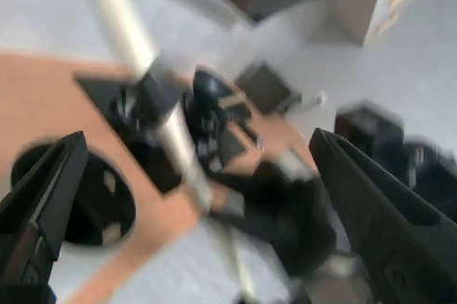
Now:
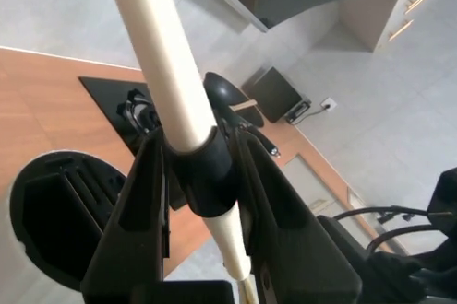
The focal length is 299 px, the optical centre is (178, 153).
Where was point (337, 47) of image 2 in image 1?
[327, 41]
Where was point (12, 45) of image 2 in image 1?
[10, 46]
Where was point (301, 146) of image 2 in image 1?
[291, 139]
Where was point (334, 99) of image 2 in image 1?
[326, 93]
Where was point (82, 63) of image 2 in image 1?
[79, 62]
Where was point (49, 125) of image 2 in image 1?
[45, 120]
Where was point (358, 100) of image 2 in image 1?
[349, 93]
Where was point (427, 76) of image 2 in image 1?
[415, 69]
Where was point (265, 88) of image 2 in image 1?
[257, 83]
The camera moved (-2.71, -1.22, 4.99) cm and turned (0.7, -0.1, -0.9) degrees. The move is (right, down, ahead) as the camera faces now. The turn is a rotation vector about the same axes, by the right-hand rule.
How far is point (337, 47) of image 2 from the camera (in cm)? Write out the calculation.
Same point in image 1: (327, 41)
Lens distortion: small
With the camera's turn undone = (327, 41) rotated by (-0.7, 0.1, 0.9) degrees = (329, 47)
Shift in x = 329 - 337 = -8 px, too small to triangulate
Estimated depth ≈ 189.0 cm
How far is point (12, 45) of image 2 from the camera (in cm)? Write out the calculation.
Same point in image 1: (10, 46)
Lens distortion: small
With the camera's turn undone = (10, 46) rotated by (-0.7, 0.1, 0.9) degrees = (13, 48)
Shift in y = 48 - 45 = 3 px, too small to triangulate
Estimated depth ≈ 65.9 cm
